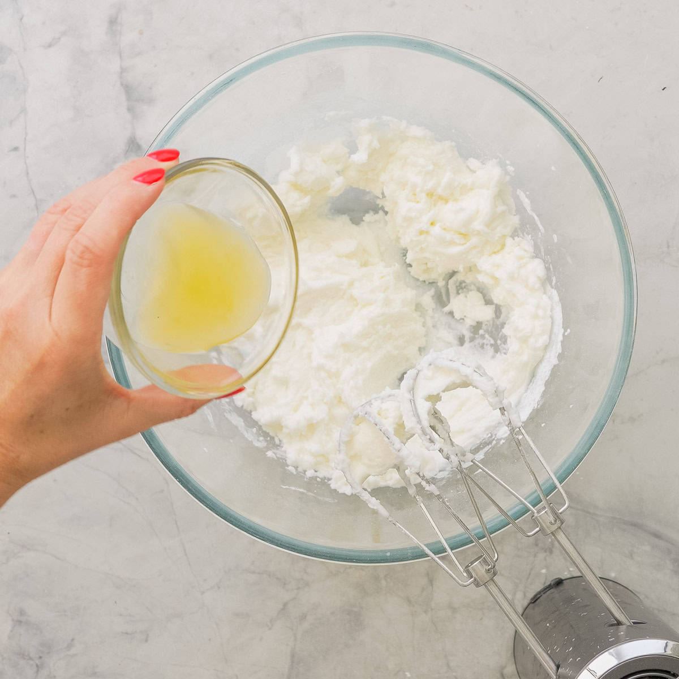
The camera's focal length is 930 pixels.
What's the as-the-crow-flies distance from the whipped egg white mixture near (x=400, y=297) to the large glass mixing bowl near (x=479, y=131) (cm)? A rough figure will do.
8 cm
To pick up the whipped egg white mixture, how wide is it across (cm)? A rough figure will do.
17 cm
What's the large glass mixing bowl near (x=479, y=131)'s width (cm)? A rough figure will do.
23 cm
